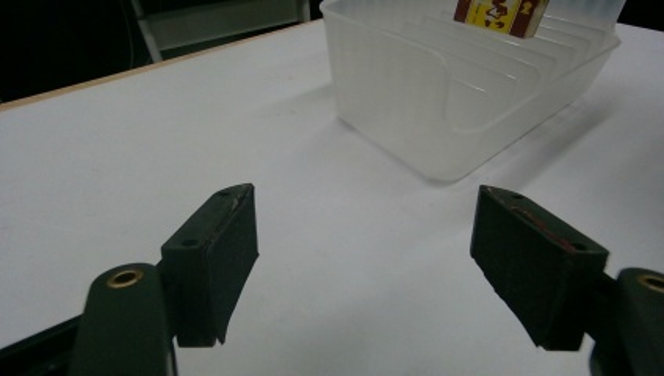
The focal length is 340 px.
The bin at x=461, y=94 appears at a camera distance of 32.7cm.
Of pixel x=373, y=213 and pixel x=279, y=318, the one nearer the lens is pixel x=279, y=318.
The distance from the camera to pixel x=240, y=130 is 29.5cm.
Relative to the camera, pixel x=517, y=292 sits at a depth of 8.2cm.
